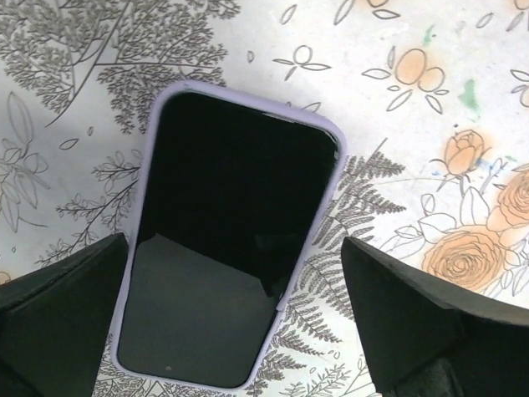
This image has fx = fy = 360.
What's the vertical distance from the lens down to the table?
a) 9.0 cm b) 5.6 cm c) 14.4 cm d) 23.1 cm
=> c)
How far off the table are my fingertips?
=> 1.6 cm
